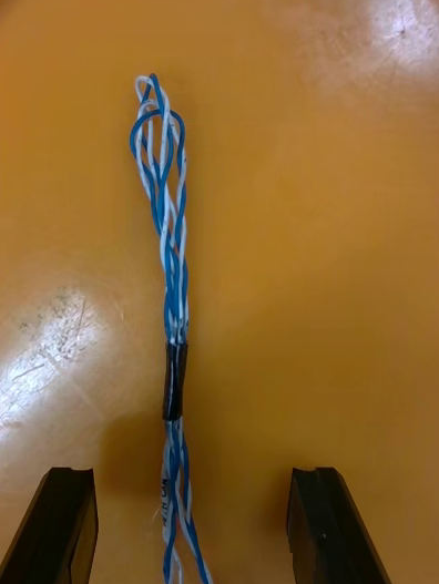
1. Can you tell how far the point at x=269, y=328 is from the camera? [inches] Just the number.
4
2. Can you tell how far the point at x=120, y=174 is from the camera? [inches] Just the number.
4
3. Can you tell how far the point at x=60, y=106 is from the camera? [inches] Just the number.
4
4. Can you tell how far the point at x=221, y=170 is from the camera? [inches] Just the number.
4
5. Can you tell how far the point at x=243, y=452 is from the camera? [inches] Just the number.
4
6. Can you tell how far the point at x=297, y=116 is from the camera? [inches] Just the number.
4
